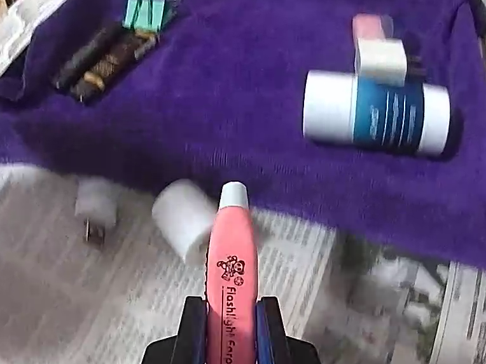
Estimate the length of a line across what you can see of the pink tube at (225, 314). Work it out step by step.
Actual size ≈ 1.4 cm
Opposite edges: (207, 314), (254, 315)
Size in the image = √((254 - 207)² + (315 - 314)²) = 47 px
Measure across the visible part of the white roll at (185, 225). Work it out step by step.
Actual size ≈ 2.8 cm
Opposite edges: (167, 242), (212, 201)
Size in the image = √((212 - 167)² + (242 - 201)²) = 61 px
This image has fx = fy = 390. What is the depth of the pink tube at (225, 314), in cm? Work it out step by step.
Distance = focal length · actual size / size in the image = 390 · 1.4 / 47 = 11.6 cm
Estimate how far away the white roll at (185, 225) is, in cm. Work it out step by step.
Distance = focal length · actual size / size in the image = 390 · 2.8 / 61 = 17.9 cm
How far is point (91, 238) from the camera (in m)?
0.197
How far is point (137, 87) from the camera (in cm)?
26.0
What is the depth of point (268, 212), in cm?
20.0
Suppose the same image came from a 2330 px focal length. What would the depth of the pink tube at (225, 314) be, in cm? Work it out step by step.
Distance = focal length · actual size / size in the image = 2330 · 1.4 / 47 = 69.4 cm
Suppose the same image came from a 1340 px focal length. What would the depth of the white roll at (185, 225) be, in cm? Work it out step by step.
Distance = focal length · actual size / size in the image = 1340 · 2.8 / 61 = 61.5 cm
